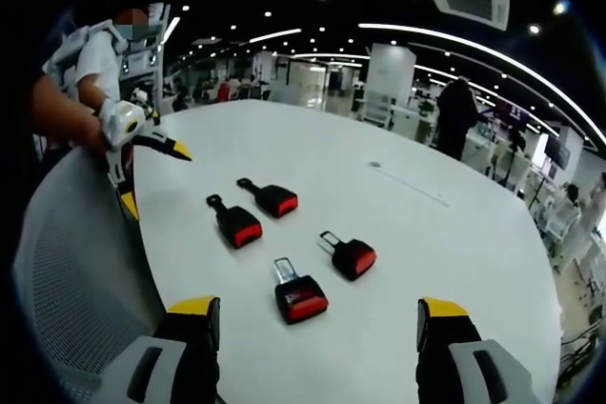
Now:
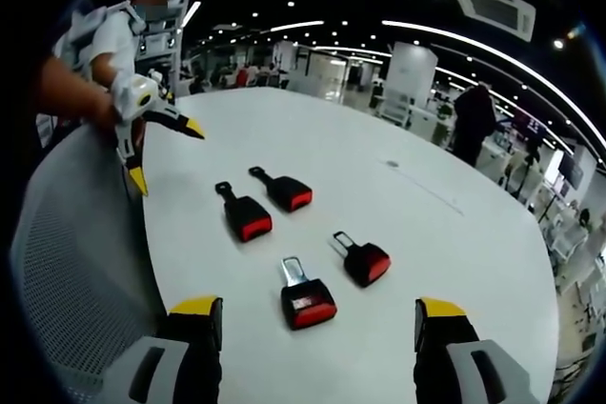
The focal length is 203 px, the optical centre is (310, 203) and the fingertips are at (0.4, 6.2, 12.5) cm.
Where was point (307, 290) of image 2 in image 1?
[299, 287]
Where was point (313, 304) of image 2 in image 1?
[305, 299]
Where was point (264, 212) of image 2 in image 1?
[253, 219]
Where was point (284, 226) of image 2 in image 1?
[273, 230]
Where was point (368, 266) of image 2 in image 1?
[355, 260]
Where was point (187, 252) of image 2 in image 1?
[184, 262]
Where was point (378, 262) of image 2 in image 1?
[364, 256]
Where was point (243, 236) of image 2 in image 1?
[236, 243]
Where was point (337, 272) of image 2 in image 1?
[326, 268]
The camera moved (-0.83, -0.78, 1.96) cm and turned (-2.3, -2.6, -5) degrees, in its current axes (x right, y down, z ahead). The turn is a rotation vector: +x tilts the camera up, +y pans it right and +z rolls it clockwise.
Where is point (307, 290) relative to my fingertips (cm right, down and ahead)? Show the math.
Match in image 1: (299, 287)
Lens distortion: too large to triangulate
Estimated depth ≈ 19.7 cm
Right of the camera ≈ -0.3 cm
Down from the camera ≈ 9.0 cm
From the fingertips = (right, down, depth) - fingertips = (-0.3, 9.0, 19.7) - (0.4, 6.2, 12.5) = (-0.7, 2.8, 7.2) cm
Between the fingers? no
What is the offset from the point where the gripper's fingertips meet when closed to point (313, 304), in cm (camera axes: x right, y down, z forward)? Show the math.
Match in image 1: (305, 299)
Lens distortion: too large to triangulate
Estimated depth ≈ 18.5 cm
Right of the camera ≈ 0.2 cm
Down from the camera ≈ 10.0 cm
From the fingertips = (right, down, depth) - fingertips = (0.2, 10.0, 18.5) - (0.4, 6.2, 12.5) = (-0.2, 3.8, 6.0) cm
Between the fingers? no
